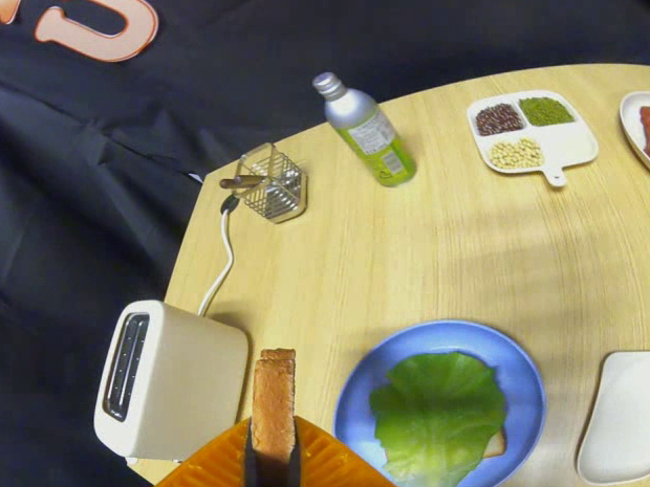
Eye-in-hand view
Okay, how far behind the blue plate near [526, 383] does point [278, 309] sit? In cm, please.
Point [278, 309] sits 23.2 centimetres further back.
Which sits further from the lens, the lettuce leaf near [436, 416] or point [554, 219]?
Point [554, 219] is farther.
Tell me the distance from the viewpoint to point [288, 255]. In cm, please.
52.0 centimetres from the camera.
quick check: point [301, 245] or point [155, 419] closer to cam?
The nearer one is point [155, 419].
Guess how far point [135, 76] is from the lens. In cm, please.
66.3 centimetres from the camera.
